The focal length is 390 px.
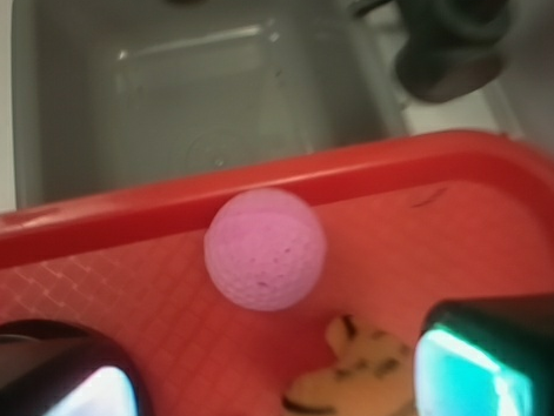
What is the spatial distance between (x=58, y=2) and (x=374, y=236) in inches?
8.22

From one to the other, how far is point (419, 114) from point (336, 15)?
0.070 meters

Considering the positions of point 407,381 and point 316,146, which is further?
point 316,146

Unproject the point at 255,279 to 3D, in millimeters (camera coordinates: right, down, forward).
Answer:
(-6, 21, 114)

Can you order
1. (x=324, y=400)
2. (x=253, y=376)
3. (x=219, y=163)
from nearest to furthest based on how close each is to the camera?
1. (x=324, y=400)
2. (x=253, y=376)
3. (x=219, y=163)

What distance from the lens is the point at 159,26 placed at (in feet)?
0.807

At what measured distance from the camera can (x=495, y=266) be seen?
15.2 cm

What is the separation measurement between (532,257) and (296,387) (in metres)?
0.116

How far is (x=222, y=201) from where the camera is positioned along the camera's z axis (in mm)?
144

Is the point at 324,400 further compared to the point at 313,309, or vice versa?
the point at 313,309

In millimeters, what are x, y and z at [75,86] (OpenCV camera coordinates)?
(-113, -68, 215)

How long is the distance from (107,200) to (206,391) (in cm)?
7.7

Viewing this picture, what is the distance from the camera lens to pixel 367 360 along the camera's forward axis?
0.105 m

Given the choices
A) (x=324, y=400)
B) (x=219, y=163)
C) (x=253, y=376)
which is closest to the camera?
(x=324, y=400)

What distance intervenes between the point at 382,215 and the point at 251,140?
0.111 m

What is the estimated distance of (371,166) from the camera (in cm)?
14.9

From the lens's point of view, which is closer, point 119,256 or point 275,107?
point 119,256

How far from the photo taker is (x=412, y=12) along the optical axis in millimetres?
161

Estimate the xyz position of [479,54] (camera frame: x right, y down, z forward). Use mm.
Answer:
(80, -61, 151)

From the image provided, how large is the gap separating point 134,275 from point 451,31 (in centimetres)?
15.2

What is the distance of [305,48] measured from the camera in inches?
9.46

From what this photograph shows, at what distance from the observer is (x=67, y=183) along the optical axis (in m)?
0.183

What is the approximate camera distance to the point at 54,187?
17.3cm
